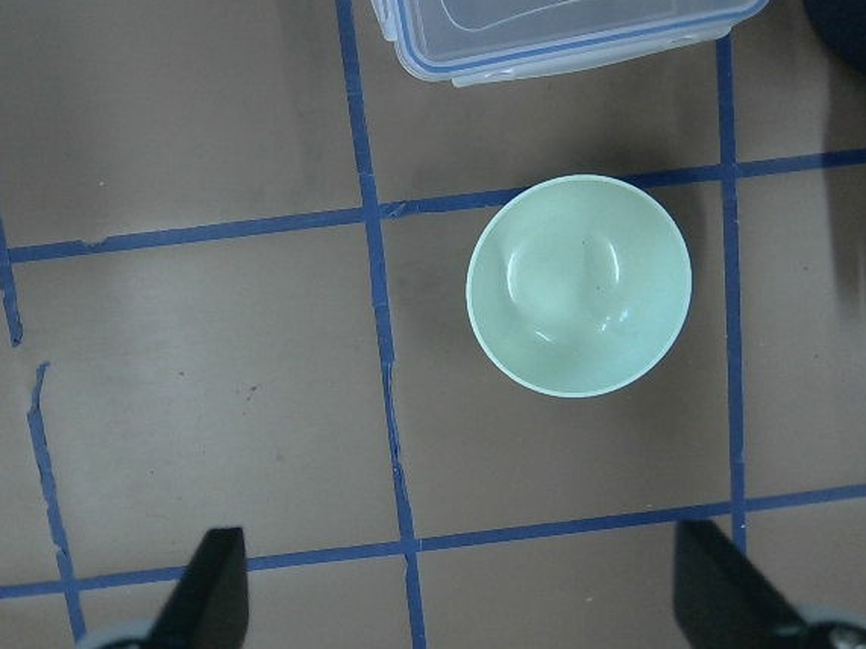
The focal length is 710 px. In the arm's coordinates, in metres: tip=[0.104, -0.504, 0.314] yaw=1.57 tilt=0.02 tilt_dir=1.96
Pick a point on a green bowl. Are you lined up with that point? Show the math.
Green bowl: pixel (577, 291)
Going straight down, the gripper lands at: (413, 321)
Error right in the picture ~ 0.111 m
Error up in the picture ~ 0.018 m
Picture right, in the arm's axes = (cos(yaw), sin(yaw)) = (cos(1.57), sin(1.57)) = (0.001, 1.000)
Picture up, in the arm's axes = (-sin(yaw), cos(yaw)) = (-1.000, 0.001)
Move = error right * picture right + error up * picture up = 0.111 * (0.001, 1.000) + 0.018 * (-1.000, 0.001) = (-0.018, 0.111) m
New position = tip + move = (0.104, -0.504) + (-0.018, 0.111) = (0.086, -0.393) m
Distance to move = sqrt((-0.018)**2 + 0.111**2) = 0.112 m
Lined up (within 0.02 m)? 0.112 >= 0.02, so no
